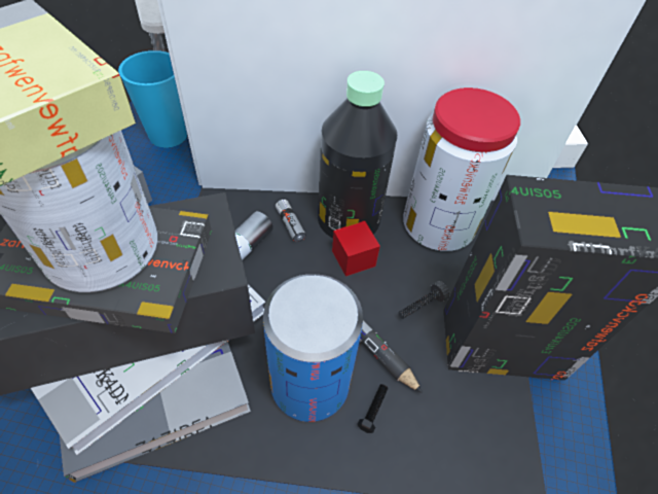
Distance from the battery @ (x=290, y=220) to the bottle @ (x=356, y=156)? Give it in cm. No need to be exact.
Answer: 12 cm
Estimate depth: the battery @ (x=290, y=220). Give it in cm. No need to be exact.
Answer: 51 cm
Answer this for the image: the bottle @ (x=356, y=156) closer to the camera than the can @ (x=83, y=217)? Return a boolean.
Answer: false
Judge whether the cube @ (x=355, y=248) lies more than 21 cm away from the camera. Return a boolean.
Answer: true
From the camera's point of view, which is nearer: the surface at (x=604, y=237) or the surface at (x=23, y=403)?
Answer: the surface at (x=604, y=237)
Could you tell me how far apart the cube @ (x=355, y=248) and the surface at (x=406, y=150) really are? Give it in cm. No need to be exact.
Answer: 12 cm
Which would the camera see as farther away: the surface at (x=374, y=456) or the surface at (x=406, y=150)?
Answer: the surface at (x=406, y=150)
Is the surface at (x=513, y=367) at less than 60 cm from the camera? Return a boolean.
Answer: true
